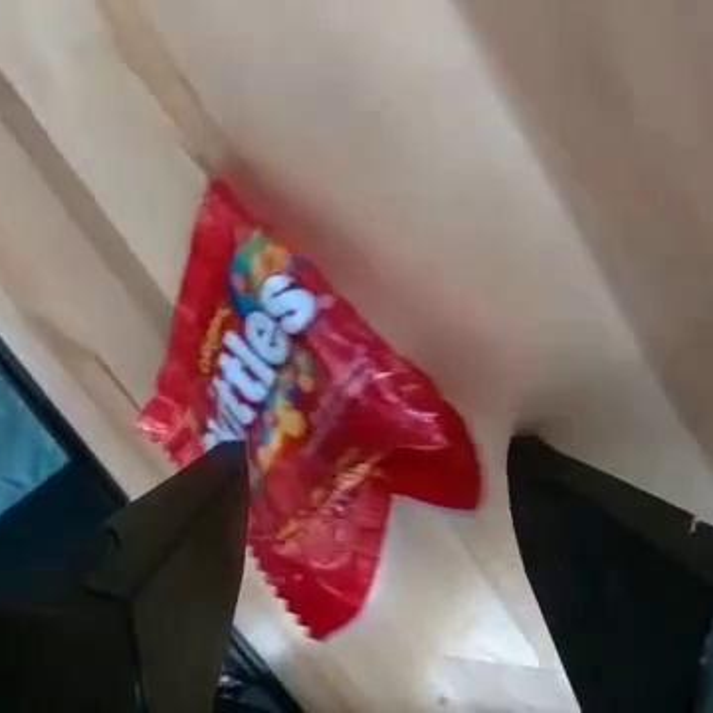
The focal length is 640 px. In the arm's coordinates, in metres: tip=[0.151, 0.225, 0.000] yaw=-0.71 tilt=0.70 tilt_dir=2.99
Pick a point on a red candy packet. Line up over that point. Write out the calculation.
Red candy packet: at (307, 438)
Going straight down, the gripper lands at: (391, 465)
Offset right in the picture ≈ -0.014 m
Offset up in the picture ≈ 0.002 m
Picture right, in the arm's axes = (cos(yaw), sin(yaw)) = (cos(-0.71), sin(-0.71)) = (0.758, -0.652)
Picture up, in the arm's axes = (-sin(yaw), cos(yaw)) = (0.652, 0.758)
Move = offset right × picture right + offset up × picture up = -0.014 × (0.758, -0.652) + 0.002 × (0.652, 0.758) = (-0.009, 0.011) m
Target = tip + move = (0.151, 0.225) + (-0.009, 0.011) = (0.142, 0.236) m
Distance to move = √((-0.009)² + 0.011²) = 0.014 m
Lined up to begin with (within 0.02 m)? 0.014 < 0.02, so yes
